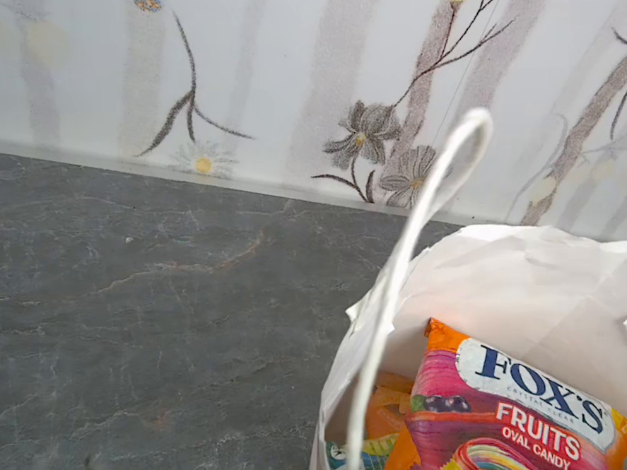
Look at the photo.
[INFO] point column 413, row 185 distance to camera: 662 mm
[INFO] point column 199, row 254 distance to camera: 508 mm
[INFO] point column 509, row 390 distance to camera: 248 mm
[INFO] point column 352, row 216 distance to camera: 609 mm
